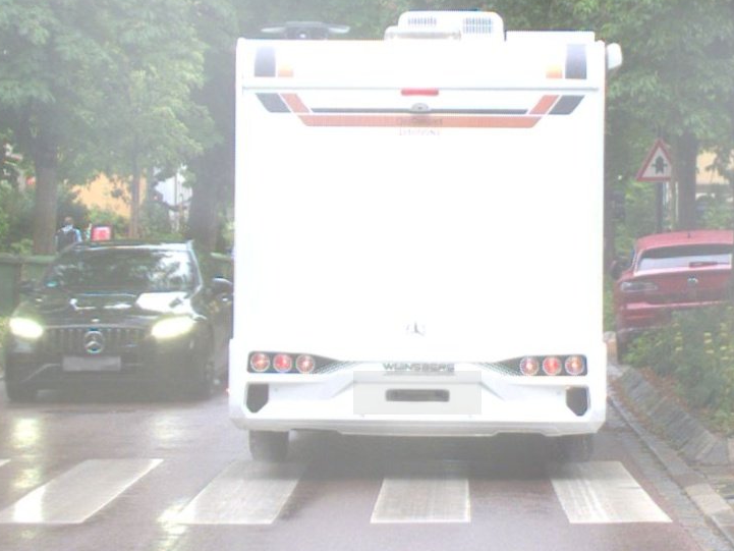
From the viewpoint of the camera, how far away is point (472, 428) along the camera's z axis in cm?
2030

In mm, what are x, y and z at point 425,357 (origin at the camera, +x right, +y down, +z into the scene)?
(338, 474, 20255)

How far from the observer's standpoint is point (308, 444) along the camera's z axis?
66.3 ft

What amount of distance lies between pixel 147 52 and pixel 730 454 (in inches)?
1271

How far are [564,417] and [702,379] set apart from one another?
9.95 metres

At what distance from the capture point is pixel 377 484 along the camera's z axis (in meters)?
20.3

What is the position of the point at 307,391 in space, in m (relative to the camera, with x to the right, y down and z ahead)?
(-0.34, 0.67, 20.26)

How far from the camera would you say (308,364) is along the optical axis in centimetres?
2022

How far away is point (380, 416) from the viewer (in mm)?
20266

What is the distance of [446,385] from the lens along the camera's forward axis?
66.4 ft

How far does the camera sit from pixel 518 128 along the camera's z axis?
799 inches

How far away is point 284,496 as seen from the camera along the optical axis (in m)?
20.1

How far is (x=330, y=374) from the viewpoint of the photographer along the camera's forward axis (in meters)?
20.3

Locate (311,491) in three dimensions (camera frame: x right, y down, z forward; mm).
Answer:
(-321, 1234, 20070)
